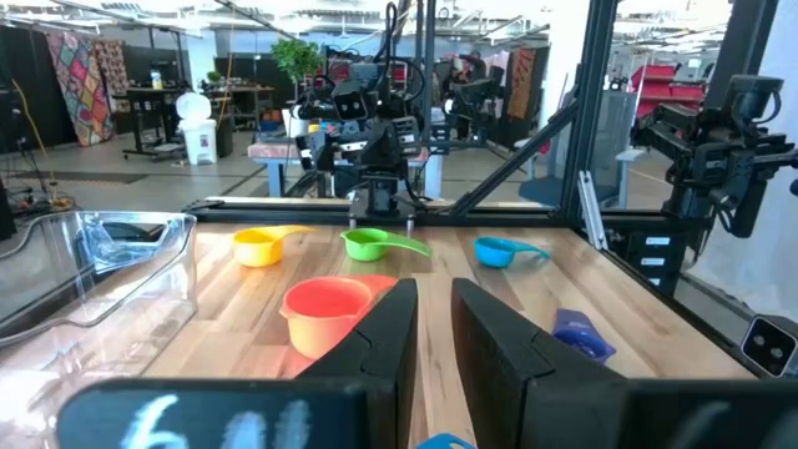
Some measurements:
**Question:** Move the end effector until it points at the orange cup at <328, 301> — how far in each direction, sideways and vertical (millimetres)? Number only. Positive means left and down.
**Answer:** 88, 160

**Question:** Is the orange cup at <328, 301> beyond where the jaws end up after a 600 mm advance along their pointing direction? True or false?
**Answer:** False.

